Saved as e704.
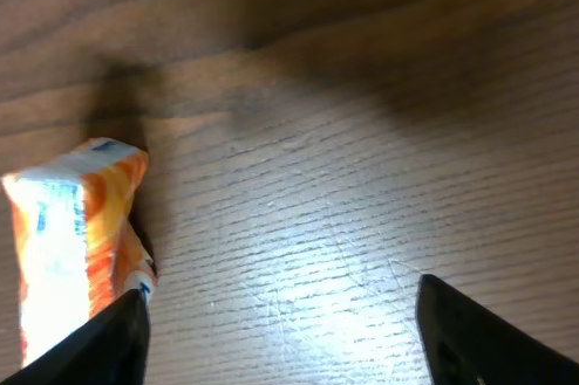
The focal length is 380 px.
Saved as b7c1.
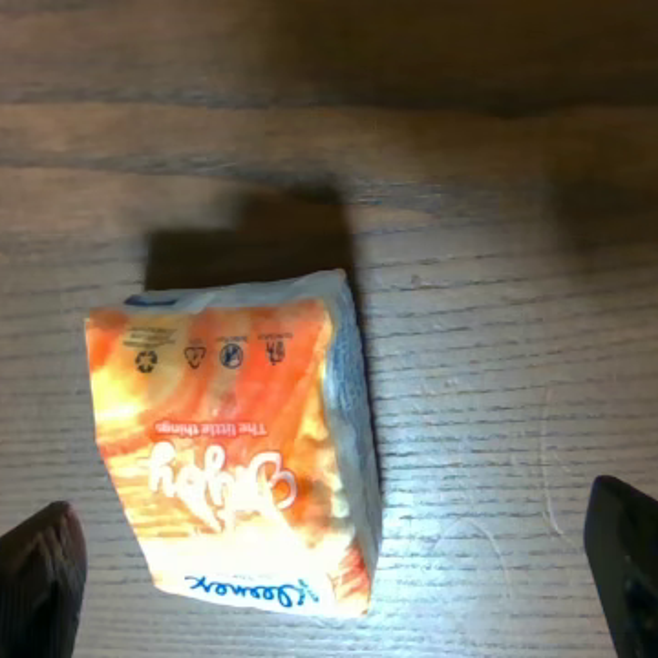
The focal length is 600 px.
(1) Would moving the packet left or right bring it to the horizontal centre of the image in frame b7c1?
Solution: right
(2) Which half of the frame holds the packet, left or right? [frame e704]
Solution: left
